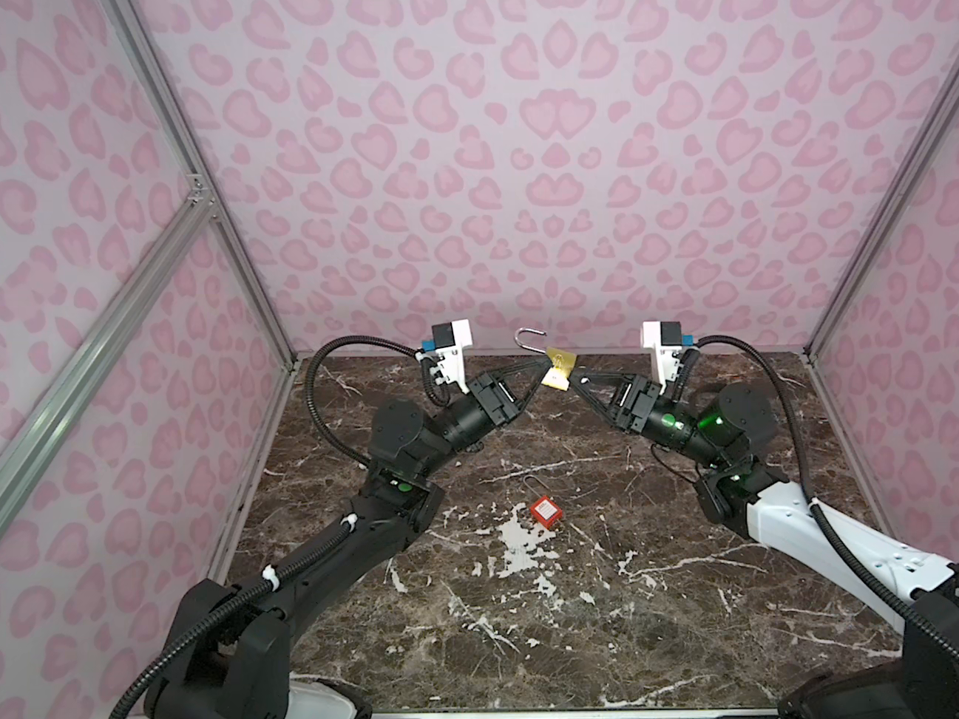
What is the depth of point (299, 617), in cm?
46.6
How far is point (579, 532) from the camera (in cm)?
95.7
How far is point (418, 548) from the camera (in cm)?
93.8
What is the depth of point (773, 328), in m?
1.225
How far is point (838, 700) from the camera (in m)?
0.592
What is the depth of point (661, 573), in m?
0.907
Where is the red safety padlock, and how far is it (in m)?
(545, 510), 0.960 m
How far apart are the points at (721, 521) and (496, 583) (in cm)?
41.8
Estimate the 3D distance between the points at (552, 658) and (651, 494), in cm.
33.4
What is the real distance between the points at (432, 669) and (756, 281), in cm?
93.8
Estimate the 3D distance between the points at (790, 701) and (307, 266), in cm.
106.0
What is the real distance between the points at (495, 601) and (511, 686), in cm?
12.7
